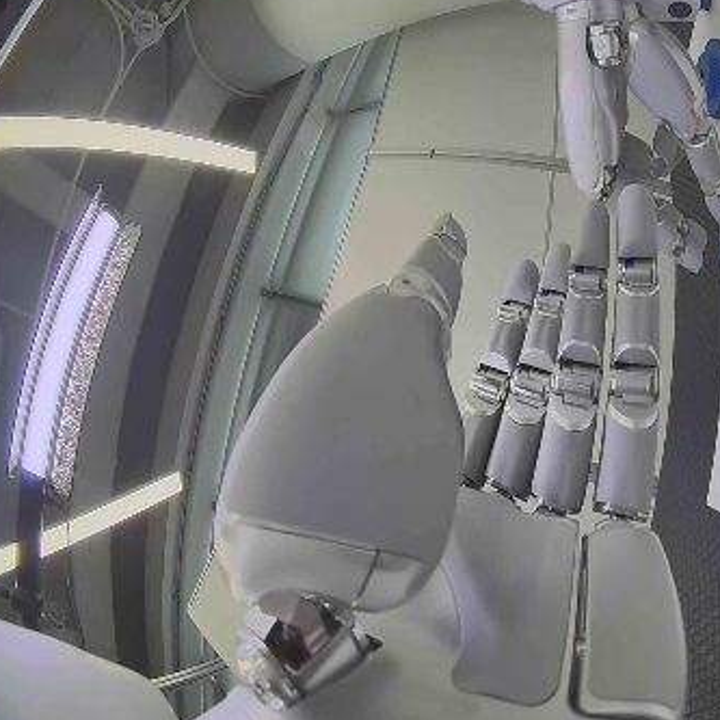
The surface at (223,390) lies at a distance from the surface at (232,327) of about 34 cm.
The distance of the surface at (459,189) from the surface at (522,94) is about 50 cm.
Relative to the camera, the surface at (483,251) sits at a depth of 102 cm.
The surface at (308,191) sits 183 cm from the camera.
